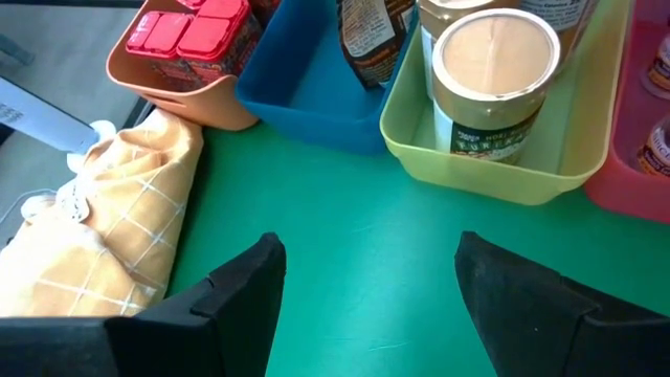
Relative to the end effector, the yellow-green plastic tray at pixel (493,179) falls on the right.
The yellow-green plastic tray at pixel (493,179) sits 0.215 metres from the camera.
